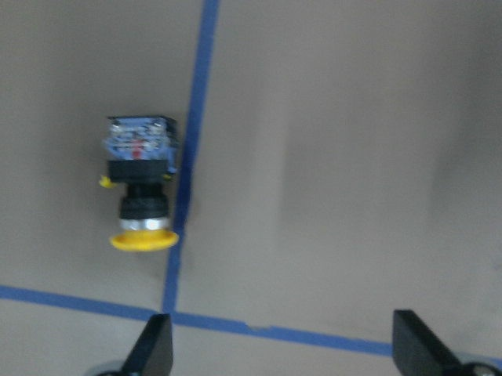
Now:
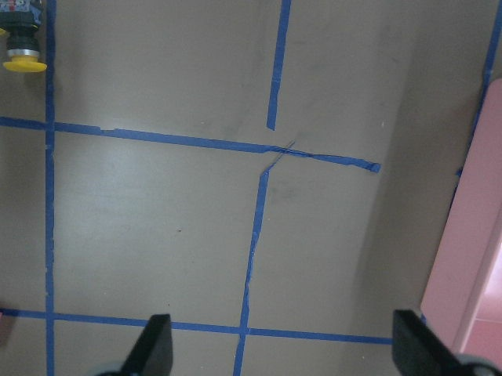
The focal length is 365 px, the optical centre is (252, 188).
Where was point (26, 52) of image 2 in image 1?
[150, 224]
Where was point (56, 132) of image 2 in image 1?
[176, 327]
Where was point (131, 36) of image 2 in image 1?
[312, 188]
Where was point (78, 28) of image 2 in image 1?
[228, 174]
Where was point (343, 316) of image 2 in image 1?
out of view
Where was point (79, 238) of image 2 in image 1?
out of view
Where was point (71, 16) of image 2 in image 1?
[220, 155]
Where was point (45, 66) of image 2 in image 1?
[174, 237]
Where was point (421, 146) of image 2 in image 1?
out of view
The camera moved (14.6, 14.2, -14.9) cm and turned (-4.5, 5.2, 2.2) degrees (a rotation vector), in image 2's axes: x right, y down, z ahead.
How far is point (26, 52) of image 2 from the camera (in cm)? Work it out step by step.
Match in image 1: (150, 224)
Lens distortion: small
With the camera's turn undone = (150, 224) rotated by (4.5, -5.2, -2.2) degrees = (115, 200)
Shift in y = 200 − 52 = 148 px
Pixels from centre = 200 − 188 = 12 px
Depth = (focal length × move down − pixels from centre × move ahead) ÷ shift = (365 × 14.2 − 12 × (-14.9)) ÷ 148 = (5183 − (-178.8)) ÷ 148 = 5361.8 ÷ 148 = 36.2 cm
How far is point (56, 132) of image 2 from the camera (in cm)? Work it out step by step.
Match in image 1: (176, 327)
Lens distortion: small
With the camera's turn undone = (176, 327) rotated by (4.5, -5.2, -2.2) degrees = (148, 301)
Shift in y = 301 − 132 = 169 px
Pixels from centre = 301 − 188 = 113 px
Depth = (focal length × move down − pixels from centre × move ahead) ÷ shift = (365 × 14.2 − 113 × (-14.9)) ÷ 169 = (5183 − (-1683.7)) ÷ 169 = 6866.7 ÷ 169 = 40.6 cm
